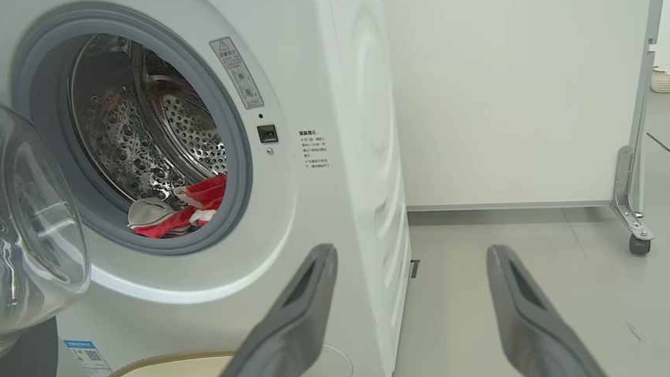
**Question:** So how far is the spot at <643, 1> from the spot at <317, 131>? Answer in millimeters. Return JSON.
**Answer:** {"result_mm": 812}

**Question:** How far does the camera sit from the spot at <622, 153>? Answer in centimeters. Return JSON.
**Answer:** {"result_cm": 88.8}

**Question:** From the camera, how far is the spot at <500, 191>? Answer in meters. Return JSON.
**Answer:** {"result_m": 0.999}

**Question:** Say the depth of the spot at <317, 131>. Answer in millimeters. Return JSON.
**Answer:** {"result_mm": 452}

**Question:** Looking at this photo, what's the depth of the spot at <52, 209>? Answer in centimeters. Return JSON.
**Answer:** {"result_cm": 43.9}

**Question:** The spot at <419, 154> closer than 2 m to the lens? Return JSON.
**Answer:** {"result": true}

